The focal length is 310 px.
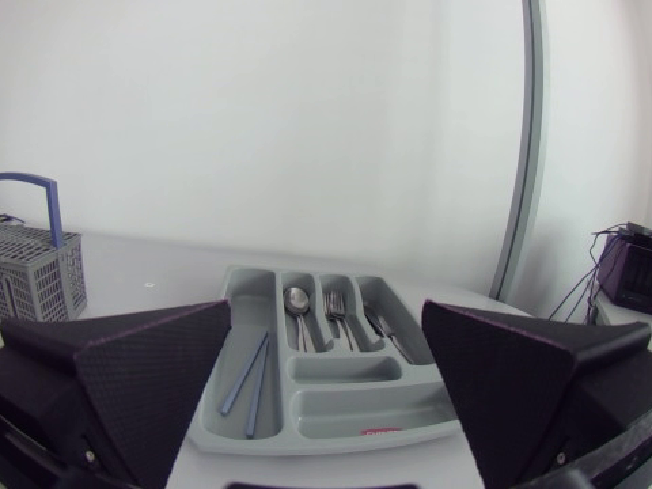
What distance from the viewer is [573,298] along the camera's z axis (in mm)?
923

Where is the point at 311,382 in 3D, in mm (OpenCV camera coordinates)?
(-16, 157, 327)

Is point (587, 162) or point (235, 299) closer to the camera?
point (235, 299)

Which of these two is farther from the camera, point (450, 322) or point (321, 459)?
point (321, 459)

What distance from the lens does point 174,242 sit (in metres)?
0.775

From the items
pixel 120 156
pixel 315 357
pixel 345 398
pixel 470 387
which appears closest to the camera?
pixel 470 387

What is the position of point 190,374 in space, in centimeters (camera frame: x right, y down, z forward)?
(-3.6, 3.5, 7.2)

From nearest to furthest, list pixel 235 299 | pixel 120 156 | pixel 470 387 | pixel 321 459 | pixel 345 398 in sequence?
pixel 470 387, pixel 321 459, pixel 345 398, pixel 235 299, pixel 120 156

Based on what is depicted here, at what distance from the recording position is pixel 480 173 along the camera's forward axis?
0.825 m

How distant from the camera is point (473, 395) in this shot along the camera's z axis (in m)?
0.067

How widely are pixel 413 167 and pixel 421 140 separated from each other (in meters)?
0.080

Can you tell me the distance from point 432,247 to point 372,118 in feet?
1.330

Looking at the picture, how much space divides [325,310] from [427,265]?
19.10 inches

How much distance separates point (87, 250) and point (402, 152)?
858mm

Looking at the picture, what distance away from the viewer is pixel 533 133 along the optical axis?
0.562 m

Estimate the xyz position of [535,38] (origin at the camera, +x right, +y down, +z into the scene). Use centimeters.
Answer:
(51.1, -49.2, 49.3)

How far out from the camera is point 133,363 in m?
0.051

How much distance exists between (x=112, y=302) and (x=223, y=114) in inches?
20.45

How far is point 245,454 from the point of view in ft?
0.741

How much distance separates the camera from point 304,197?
788 mm

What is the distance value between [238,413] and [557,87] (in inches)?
50.34

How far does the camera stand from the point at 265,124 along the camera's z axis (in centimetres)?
72.3

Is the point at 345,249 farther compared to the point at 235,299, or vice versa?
the point at 345,249
